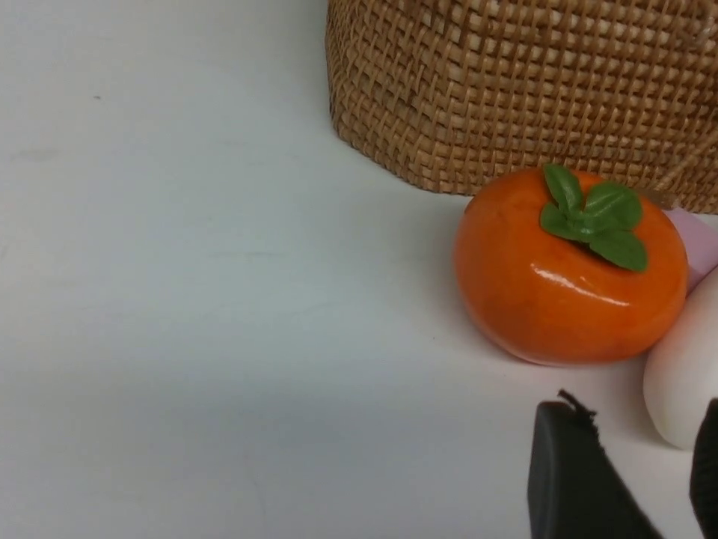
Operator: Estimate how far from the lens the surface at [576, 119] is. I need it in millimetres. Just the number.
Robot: 304
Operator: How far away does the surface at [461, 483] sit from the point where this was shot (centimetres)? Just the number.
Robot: 22
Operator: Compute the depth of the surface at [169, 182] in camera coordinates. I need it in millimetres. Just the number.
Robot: 295
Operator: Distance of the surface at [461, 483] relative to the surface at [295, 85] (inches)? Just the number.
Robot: 9
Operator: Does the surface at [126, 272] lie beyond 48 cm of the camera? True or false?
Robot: false
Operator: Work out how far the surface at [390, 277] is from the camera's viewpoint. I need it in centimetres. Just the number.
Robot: 28
